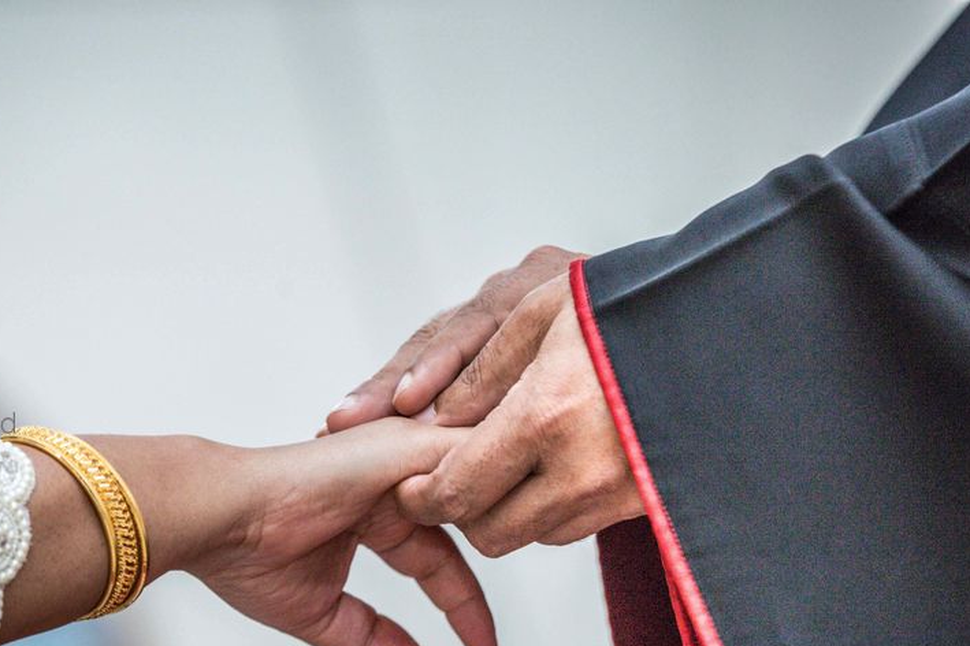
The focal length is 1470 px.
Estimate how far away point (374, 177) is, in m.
0.751
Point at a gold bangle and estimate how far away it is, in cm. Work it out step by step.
Position in the image: (104, 507)
Opposite edges: (52, 429), (140, 591)
Size in the image = √((140 - 52)² + (591 - 429)²) = 184 px
Actual size ≈ 6.1 cm
Depth = focal length · actual size / size in the image = 1470 · 6.1 / 184 = 48.7 cm
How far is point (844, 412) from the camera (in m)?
0.463
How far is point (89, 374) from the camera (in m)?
0.725
